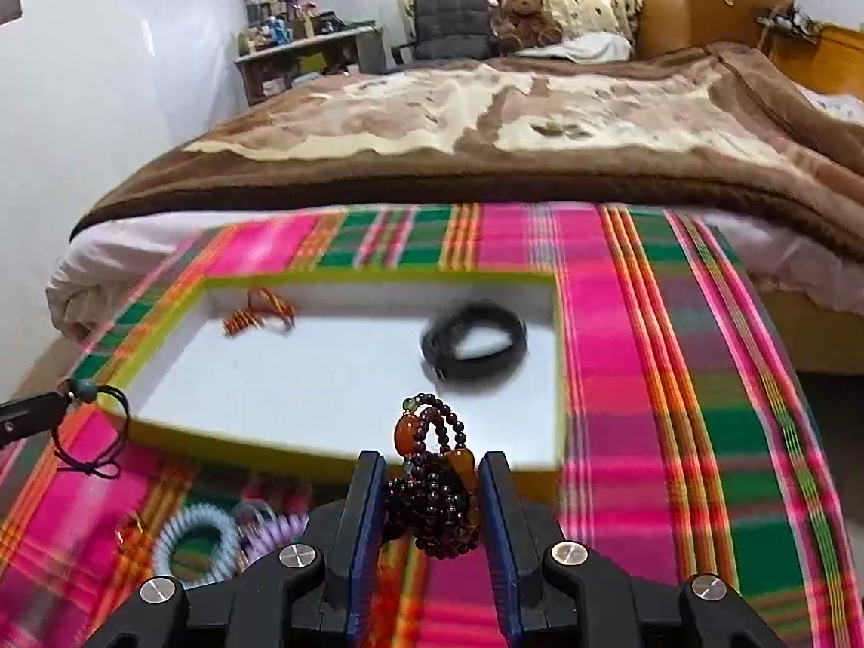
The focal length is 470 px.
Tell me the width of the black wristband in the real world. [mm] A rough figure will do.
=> 64 mm.
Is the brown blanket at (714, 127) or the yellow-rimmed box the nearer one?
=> The yellow-rimmed box.
